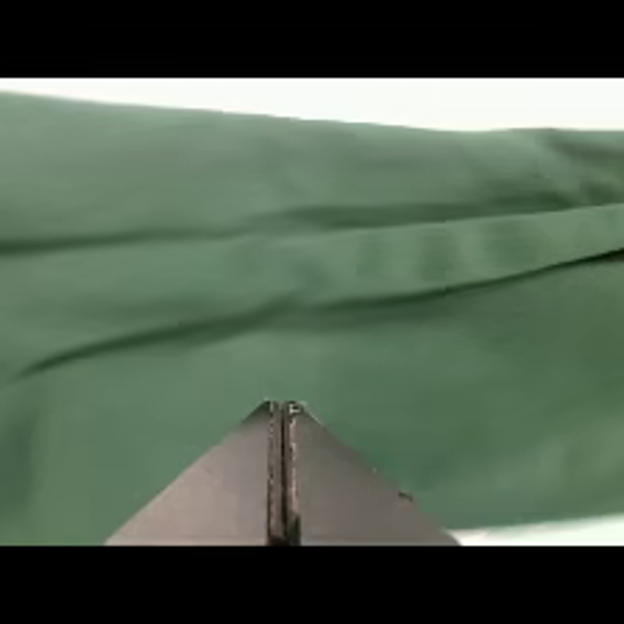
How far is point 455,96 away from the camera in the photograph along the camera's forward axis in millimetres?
338
